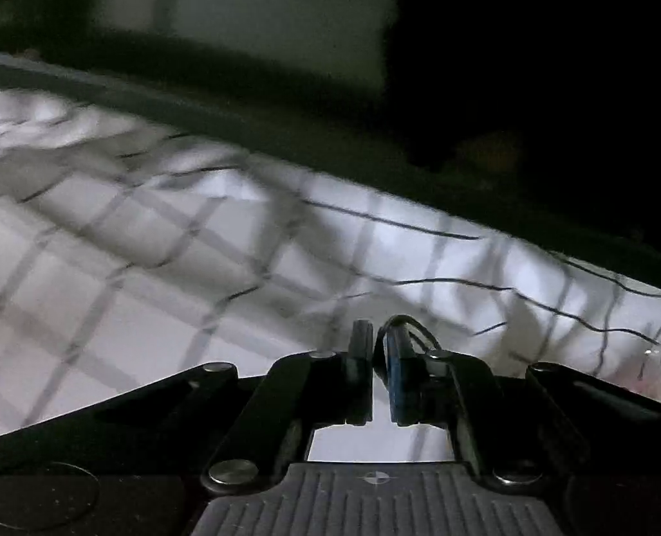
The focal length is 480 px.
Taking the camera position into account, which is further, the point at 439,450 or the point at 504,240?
the point at 504,240

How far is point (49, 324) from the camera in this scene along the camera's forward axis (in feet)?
0.563

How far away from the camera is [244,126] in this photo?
0.225 meters

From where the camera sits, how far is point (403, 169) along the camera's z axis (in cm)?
21.9

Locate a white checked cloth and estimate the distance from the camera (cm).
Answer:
(84, 242), 19.4 cm

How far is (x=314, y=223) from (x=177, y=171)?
0.087 meters

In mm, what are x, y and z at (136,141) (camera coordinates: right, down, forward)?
(-125, -77, 282)

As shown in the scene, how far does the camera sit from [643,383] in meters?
0.254

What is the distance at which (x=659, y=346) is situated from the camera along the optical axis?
0.271 metres

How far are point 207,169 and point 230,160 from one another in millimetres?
19

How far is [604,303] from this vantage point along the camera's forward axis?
0.928 ft

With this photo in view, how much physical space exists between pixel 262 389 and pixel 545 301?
0.241 m

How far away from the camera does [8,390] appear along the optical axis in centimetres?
15.3

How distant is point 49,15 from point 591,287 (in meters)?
0.372

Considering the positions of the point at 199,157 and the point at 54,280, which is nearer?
the point at 54,280

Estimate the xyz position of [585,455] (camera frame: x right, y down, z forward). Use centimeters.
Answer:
(3.7, 2.9, 6.1)

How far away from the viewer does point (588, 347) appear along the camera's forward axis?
272 millimetres

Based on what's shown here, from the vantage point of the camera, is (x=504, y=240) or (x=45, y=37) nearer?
(x=45, y=37)
